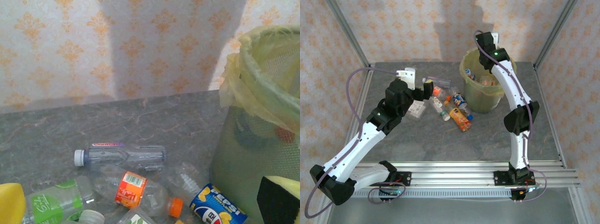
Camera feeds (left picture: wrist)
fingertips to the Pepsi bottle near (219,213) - 34.7 cm
